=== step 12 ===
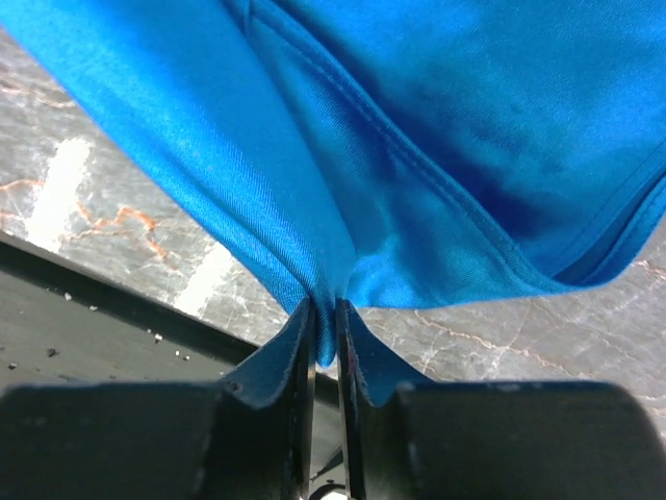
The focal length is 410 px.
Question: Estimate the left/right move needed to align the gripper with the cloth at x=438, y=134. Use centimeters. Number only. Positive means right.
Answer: +3.7

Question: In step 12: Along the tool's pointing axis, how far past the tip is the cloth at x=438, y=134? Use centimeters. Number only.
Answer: 3.4

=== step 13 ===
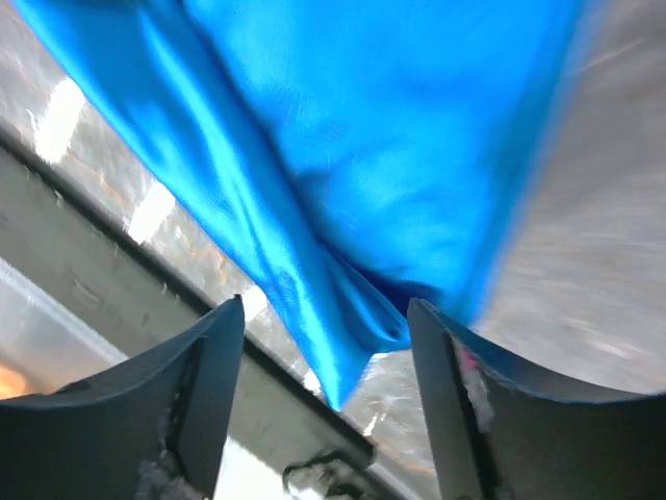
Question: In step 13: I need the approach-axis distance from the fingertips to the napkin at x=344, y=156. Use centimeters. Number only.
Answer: 7.6

